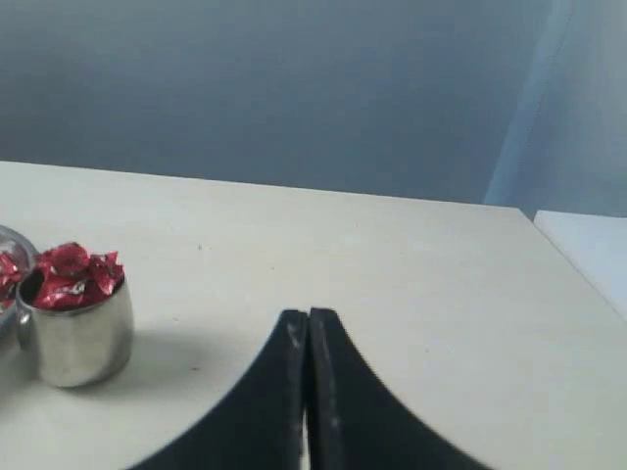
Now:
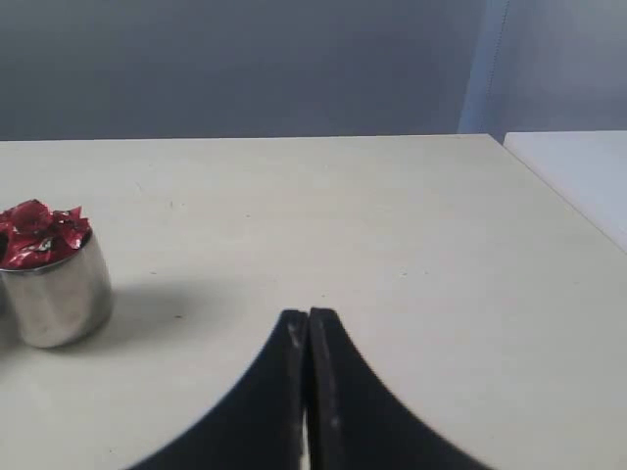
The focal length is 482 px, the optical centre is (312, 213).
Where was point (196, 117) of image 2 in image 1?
[231, 159]
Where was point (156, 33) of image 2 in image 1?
[204, 78]
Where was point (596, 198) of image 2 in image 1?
[625, 291]
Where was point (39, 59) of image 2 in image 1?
[92, 90]
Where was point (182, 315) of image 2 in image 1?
[198, 369]
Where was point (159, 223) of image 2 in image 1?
[185, 267]
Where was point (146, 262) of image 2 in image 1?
[169, 307]
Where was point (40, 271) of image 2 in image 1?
[70, 314]
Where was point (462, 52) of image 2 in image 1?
[498, 124]
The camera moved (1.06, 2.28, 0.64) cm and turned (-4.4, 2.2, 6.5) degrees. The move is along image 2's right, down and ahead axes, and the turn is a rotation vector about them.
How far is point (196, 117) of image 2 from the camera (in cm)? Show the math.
Match in image 1: (231, 159)
Lens distortion: small
Without the rotation = (231, 159) rotated by (4.4, -2.2, -6.5) degrees = (203, 131)
Shift in y = 131 − 117 = 14 px
Pixels from centre = 131 − 213 = -82 px
Depth = (focal length × move down − pixels from centre × move ahead) ÷ shift = (482 × 2.28 − (-82) × 0.64) ÷ 14 = (1098.96 − (-52.48)) ÷ 14 = 1151.44 ÷ 14 = 82.2 cm
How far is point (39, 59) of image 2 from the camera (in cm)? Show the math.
Match in image 1: (92, 90)
Lens distortion: small
Without the rotation = (92, 90) rotated by (4.4, -2.2, -6.5) degrees = (49, 75)
Shift in y = 75 − 59 = 16 px
Pixels from centre = 75 − 213 = -138 px
Depth = (focal length × move down − pixels from centre × move ahead) ÷ shift = (482 × 2.28 − (-138) × 0.64) ÷ 16 = (1098.96 − (-88.32)) ÷ 16 = 1187.28 ÷ 16 = 74.2 cm
